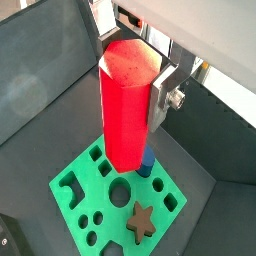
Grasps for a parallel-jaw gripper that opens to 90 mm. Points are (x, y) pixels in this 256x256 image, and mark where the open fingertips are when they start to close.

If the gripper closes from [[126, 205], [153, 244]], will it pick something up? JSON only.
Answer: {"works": true}

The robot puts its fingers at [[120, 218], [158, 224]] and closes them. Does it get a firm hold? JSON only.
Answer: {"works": true}

